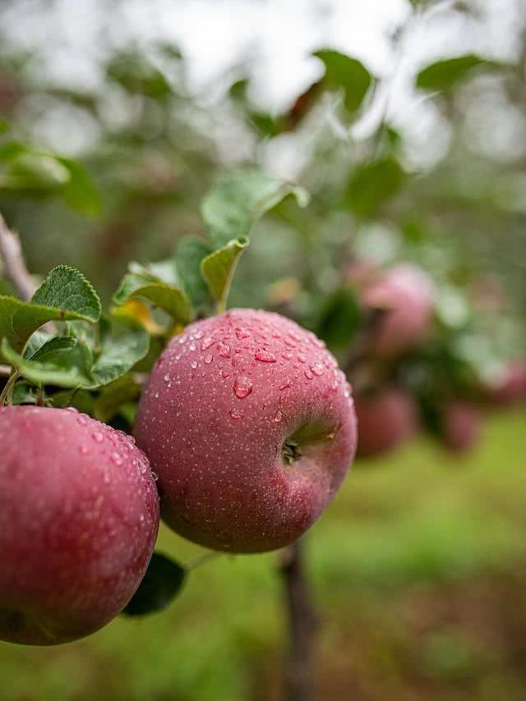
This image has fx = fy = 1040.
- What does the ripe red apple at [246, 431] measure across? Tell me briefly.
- 7.6cm
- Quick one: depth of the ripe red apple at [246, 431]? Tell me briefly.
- About 31.7cm.
